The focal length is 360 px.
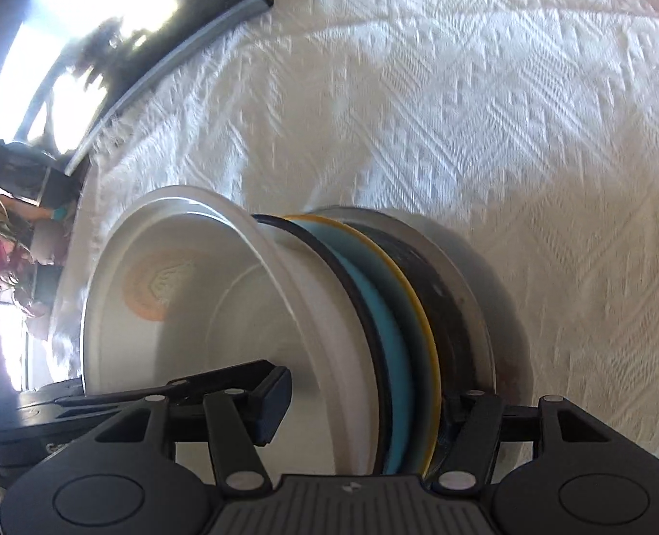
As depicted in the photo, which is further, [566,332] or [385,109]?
[385,109]

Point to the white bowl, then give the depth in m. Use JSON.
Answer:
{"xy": [193, 313], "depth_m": 0.152}

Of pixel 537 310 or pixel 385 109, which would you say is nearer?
pixel 537 310

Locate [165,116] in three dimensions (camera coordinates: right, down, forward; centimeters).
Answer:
(-18.5, -17.0, 35.0)

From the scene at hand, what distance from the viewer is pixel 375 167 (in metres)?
0.236

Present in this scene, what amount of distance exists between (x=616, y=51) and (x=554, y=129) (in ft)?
0.265

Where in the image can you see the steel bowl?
(463, 313)

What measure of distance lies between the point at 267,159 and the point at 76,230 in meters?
0.586

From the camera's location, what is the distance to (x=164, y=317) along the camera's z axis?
5.78 inches

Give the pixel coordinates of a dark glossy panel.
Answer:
[106, 52]

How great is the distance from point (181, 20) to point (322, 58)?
0.142m

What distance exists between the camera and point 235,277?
0.150 metres

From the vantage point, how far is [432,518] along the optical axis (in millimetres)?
44

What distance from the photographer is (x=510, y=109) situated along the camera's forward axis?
0.184m

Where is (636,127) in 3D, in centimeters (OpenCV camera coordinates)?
(16.8, -8.3, 13.5)

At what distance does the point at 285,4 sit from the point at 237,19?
0.146 ft

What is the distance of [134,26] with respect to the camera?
25.4 cm

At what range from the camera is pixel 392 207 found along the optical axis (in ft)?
0.730

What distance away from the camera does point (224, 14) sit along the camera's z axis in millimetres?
239

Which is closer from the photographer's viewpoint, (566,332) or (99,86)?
(566,332)
